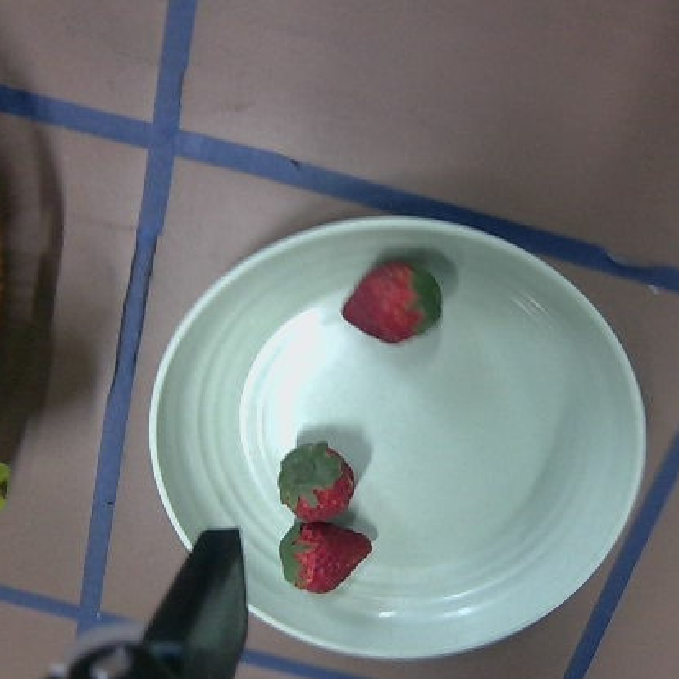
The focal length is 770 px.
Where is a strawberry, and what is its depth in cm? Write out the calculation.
Position in the image: (396, 302)
Edge pixels: (374, 337), (420, 267)
Size in pixels = √((420 − 374)² + (337 − 267)²) = 84 px
Real size ≈ 3.1 cm
Distance = focal length × real size / size in pixels = 770 × 3.1 / 84 = 28.4 cm
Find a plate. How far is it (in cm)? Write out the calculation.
Position in the image: (491, 432)
Edge pixels: (233, 269), (564, 599)
Size in pixels = √((564 − 233)² + (599 − 269)²) = 467 px
Real size ≈ 19.4 cm
Distance = focal length × real size / size in pixels = 770 × 19.4 / 467 = 32.0 cm
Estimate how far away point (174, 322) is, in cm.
31.5
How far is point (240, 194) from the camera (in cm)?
29.5
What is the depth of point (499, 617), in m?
0.340
